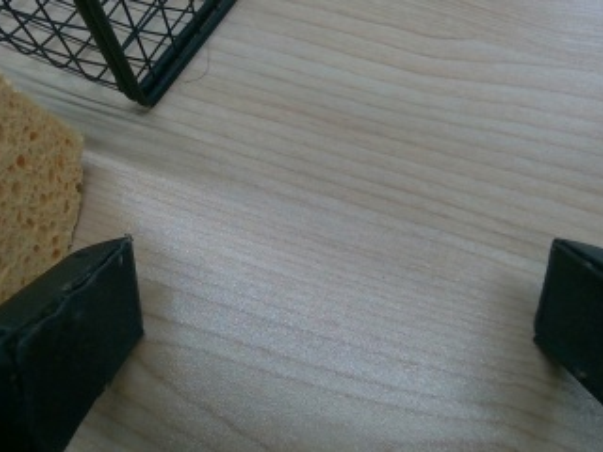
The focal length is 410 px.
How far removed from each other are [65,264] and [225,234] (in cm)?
4.2

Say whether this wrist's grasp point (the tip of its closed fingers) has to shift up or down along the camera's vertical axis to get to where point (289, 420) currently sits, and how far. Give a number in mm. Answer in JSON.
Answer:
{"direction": "down", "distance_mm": 35}

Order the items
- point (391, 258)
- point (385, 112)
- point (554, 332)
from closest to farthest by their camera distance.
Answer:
point (554, 332) < point (391, 258) < point (385, 112)

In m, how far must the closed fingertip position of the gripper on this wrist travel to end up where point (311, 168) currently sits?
0.02

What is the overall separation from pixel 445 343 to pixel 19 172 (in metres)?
0.10

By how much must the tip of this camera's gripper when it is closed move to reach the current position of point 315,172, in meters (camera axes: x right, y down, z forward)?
(-0.005, -0.021, 0.003)

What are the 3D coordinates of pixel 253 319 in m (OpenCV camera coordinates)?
(-0.011, 0.022, 0.097)

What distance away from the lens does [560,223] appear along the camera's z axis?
0.11 m

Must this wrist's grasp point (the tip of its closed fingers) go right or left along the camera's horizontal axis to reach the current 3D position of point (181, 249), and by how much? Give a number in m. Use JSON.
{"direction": "left", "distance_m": 0.039}

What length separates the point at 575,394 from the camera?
8.9 cm

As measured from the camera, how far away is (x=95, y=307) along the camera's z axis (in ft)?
0.22

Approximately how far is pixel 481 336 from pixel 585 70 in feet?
0.32

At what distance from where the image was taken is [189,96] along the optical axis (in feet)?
0.42

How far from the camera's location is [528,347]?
0.09 metres

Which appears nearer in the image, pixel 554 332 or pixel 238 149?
pixel 554 332

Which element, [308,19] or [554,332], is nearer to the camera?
[554,332]

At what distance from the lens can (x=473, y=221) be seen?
108 millimetres

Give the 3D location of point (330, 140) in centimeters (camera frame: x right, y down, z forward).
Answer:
(0.9, -2.5, 12.0)

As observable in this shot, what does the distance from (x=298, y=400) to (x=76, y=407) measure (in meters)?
0.04

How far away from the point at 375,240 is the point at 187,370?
0.181 ft

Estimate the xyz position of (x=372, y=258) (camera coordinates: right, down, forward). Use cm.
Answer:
(1.8, 0.8, 10.3)

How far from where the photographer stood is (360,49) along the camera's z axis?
136 mm

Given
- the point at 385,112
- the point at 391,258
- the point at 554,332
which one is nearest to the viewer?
the point at 554,332

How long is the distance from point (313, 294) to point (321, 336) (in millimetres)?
10

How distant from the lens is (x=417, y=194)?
0.11m

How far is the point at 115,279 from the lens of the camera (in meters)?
0.07
